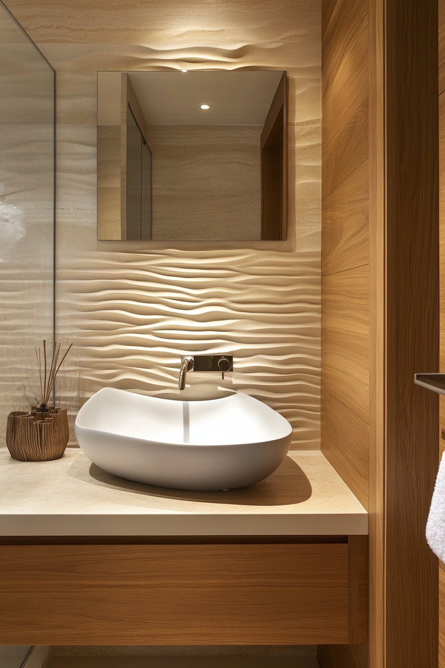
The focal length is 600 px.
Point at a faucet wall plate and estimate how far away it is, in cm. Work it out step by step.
Pixel: (209, 362)
Endpoints: (181, 361), (233, 363)
Size in pixels = sqrt((233 - 181)**2 + (363 - 361)**2) = 52 px
True size ~ 13.5 cm
Depth = focal length * true size / size in pixels = 600 * 13.5 / 52 = 155.8 cm
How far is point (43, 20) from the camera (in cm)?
156.2
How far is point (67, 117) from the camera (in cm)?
157.6
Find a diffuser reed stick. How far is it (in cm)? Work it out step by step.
Pixel: (48, 371)
Endpoints: (40, 411), (54, 341)
Size in pixels = sqrt((54 - 40)**2 + (411 - 341)**2) = 71 px
True size ~ 18.4 cm
Depth = focal length * true size / size in pixels = 600 * 18.4 / 71 = 155.5 cm
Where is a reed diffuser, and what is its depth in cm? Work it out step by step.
Pixel: (40, 419)
Endpoints: (31, 460), (55, 341)
Size in pixels = sqrt((55 - 31)**2 + (460 - 341)**2) = 121 px
True size ~ 28.8 cm
Depth = focal length * true size / size in pixels = 600 * 28.8 / 121 = 142.8 cm
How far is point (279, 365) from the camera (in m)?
1.580
